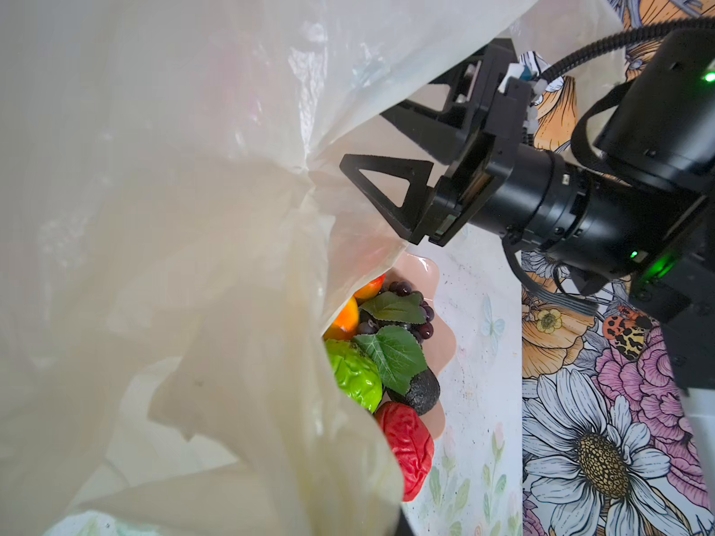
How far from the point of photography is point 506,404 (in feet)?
2.126

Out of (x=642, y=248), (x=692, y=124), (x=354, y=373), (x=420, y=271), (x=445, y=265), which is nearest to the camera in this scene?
(x=692, y=124)

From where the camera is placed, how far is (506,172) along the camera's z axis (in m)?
0.153

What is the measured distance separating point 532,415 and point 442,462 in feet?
1.341

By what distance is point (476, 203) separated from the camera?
0.179 meters

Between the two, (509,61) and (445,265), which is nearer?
(509,61)

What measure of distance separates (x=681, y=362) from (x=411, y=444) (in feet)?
0.629

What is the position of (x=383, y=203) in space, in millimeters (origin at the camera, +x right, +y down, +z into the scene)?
(19, -45, 220)

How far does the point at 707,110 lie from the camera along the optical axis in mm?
141

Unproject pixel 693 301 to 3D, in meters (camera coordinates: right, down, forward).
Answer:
(0.170, 0.016, 0.154)

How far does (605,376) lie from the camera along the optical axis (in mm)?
676

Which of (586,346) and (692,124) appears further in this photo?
(586,346)

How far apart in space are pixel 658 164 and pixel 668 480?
71.6 cm

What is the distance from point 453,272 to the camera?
0.559 meters

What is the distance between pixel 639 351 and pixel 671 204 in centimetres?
65.8

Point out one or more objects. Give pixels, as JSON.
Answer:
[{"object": "film", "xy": [123, 232]}]

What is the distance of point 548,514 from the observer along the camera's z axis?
26.46 inches

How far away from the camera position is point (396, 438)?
0.270 m
